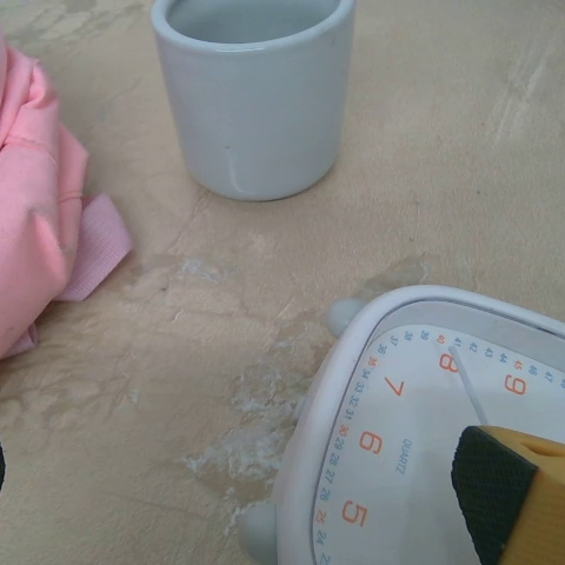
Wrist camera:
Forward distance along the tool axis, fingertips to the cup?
about 10.1 cm

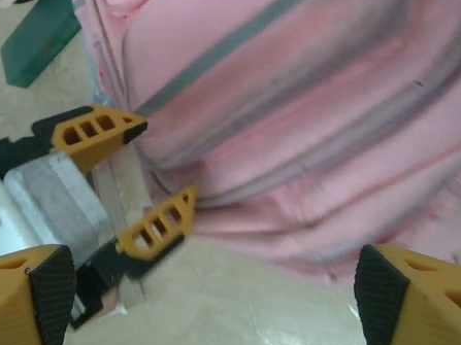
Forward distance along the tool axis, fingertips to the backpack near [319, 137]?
about 12.3 cm

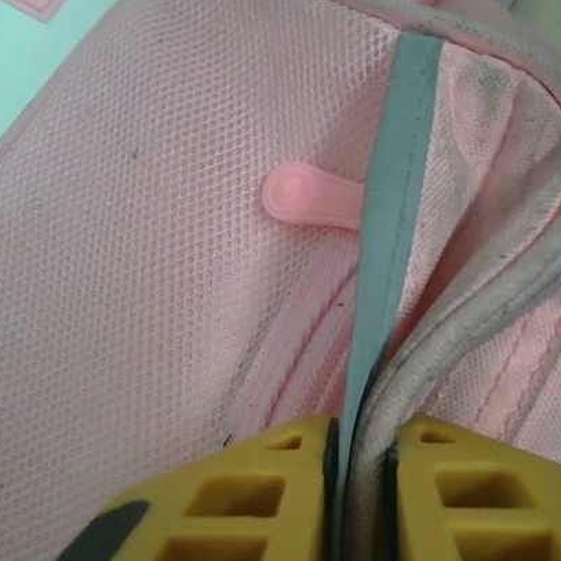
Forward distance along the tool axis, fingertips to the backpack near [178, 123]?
about 4.6 cm

